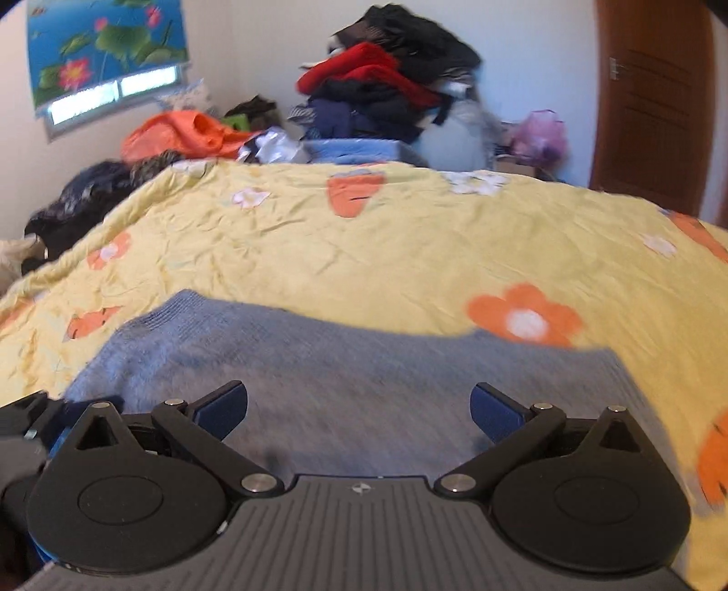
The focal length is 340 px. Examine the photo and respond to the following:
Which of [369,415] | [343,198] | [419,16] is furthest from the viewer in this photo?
[419,16]

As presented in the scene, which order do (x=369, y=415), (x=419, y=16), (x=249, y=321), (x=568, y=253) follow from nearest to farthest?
(x=369, y=415) → (x=249, y=321) → (x=568, y=253) → (x=419, y=16)

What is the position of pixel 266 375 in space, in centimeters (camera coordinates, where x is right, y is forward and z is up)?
(-6.3, 22.3, -4.9)

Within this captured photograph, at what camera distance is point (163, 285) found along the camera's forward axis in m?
0.334

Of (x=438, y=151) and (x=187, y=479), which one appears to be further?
(x=438, y=151)

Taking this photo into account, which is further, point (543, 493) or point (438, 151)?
point (438, 151)

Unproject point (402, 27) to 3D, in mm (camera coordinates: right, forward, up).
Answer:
(217, 1270, 1392)

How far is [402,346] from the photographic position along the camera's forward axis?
0.235m

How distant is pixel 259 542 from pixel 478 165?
5.707 feet

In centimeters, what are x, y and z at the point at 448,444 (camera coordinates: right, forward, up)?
(4.9, 17.0, -7.7)

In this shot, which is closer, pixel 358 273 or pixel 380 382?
pixel 380 382

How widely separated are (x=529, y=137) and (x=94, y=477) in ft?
6.426

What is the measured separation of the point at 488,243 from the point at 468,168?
1.352m

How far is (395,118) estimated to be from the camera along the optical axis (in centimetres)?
135.5

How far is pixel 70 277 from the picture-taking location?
39.8 cm

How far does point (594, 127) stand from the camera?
1466 millimetres

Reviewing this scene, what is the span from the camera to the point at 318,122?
1.396 metres

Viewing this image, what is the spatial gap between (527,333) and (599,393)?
0.077 meters

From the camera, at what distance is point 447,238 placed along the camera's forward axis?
0.354 m

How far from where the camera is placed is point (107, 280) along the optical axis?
36.8 cm

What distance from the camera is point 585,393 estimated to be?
17.2 cm

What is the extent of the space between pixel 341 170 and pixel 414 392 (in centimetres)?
47.1

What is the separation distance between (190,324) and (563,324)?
304 millimetres
